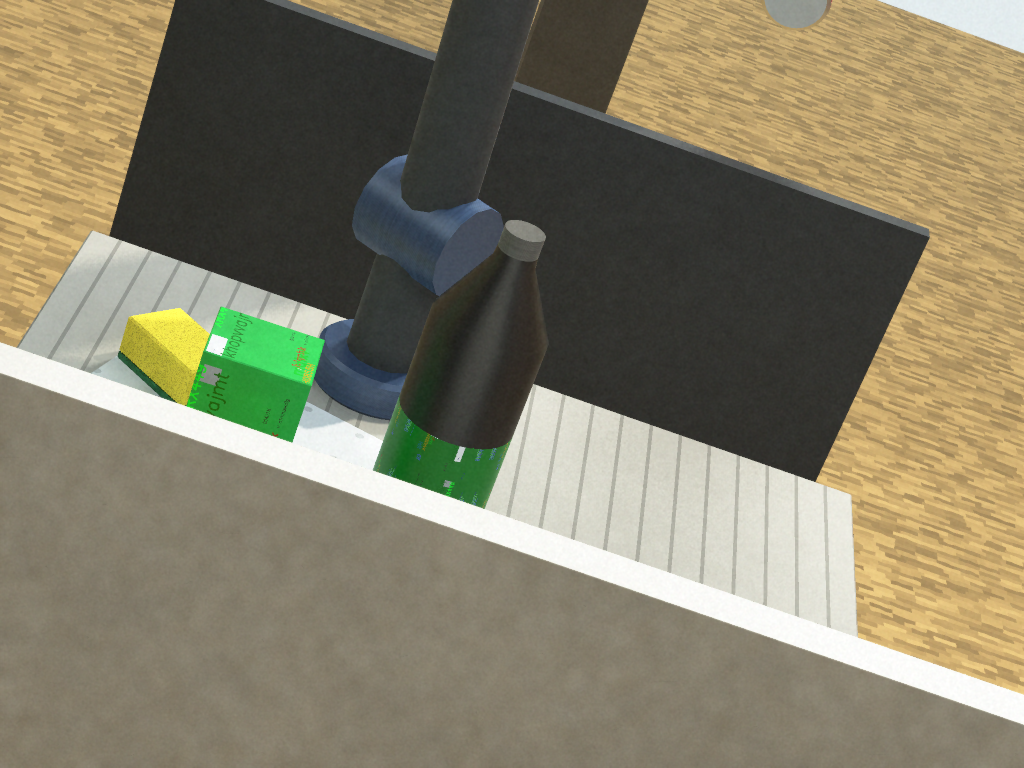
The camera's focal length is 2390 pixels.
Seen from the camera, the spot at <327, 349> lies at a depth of 2.02 metres.
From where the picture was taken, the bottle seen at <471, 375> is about 1.68 metres away.
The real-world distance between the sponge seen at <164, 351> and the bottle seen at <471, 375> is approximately 0.35 metres.
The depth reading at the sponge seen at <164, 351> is 1.92 metres.
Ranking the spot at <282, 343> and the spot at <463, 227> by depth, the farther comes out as the spot at <463, 227>.
